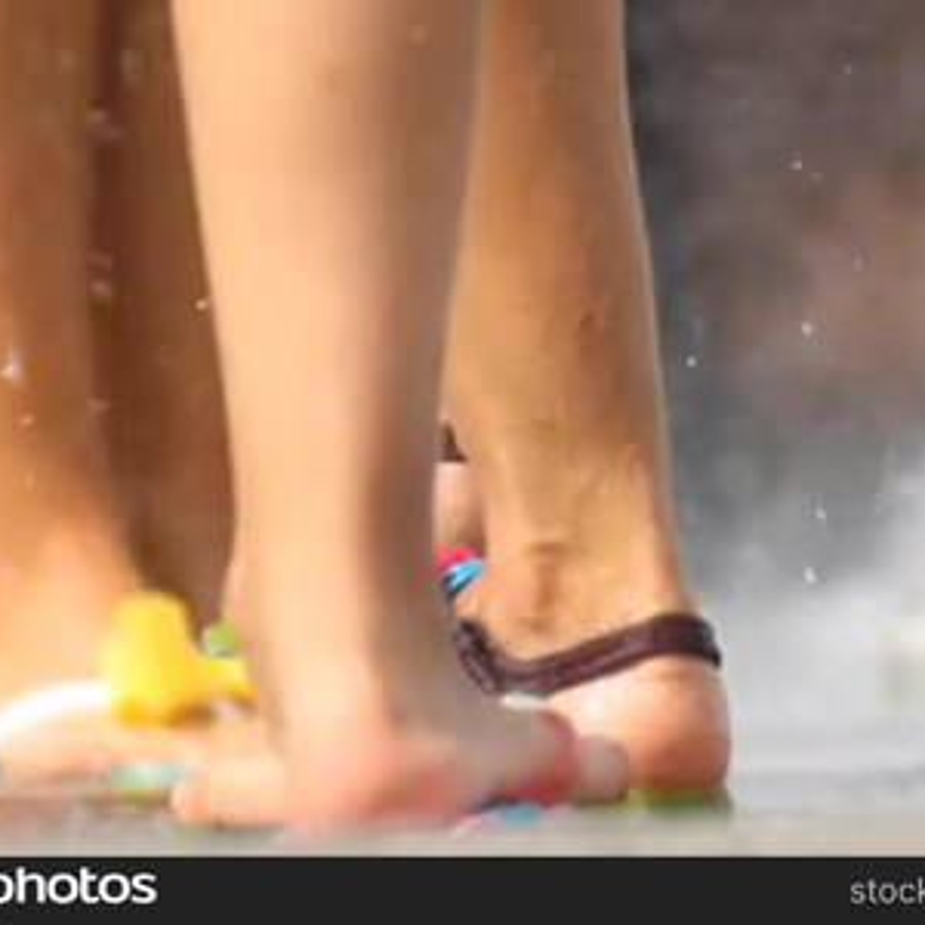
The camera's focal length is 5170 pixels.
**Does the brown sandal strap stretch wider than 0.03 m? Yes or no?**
no

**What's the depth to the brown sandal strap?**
around 1.67 m

